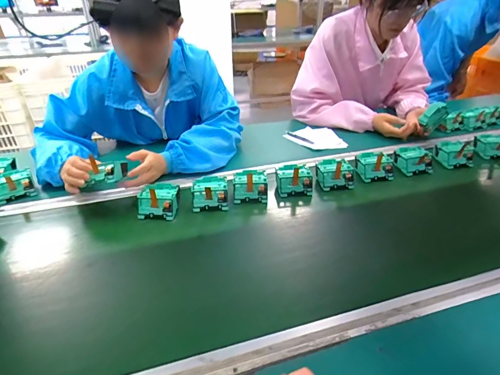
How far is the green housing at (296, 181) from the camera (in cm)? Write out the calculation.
Opposite edges: (275, 181), (312, 181)
Physical size ≈ 8.3 cm
Size in the image = 312 - 275 = 37 px
Focal length ≈ 330 px
Distance from the camera = focal length * physical size / size in the image = 330 * 8.3 / 37 = 74.0 cm
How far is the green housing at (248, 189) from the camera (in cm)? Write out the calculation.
Opposite edges: (233, 186), (267, 186)
Physical size ≈ 7.6 cm
Size in the image = 267 - 233 = 34 px
Distance from the camera = focal length * physical size / size in the image = 330 * 7.6 / 34 = 73.8 cm
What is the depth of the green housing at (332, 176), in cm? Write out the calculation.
Opposite edges: (315, 174), (353, 174)
Physical size ≈ 8.8 cm
Size in the image = 353 - 315 = 38 px
Distance from the camera = focal length * physical size / size in the image = 330 * 8.8 / 38 = 76.4 cm
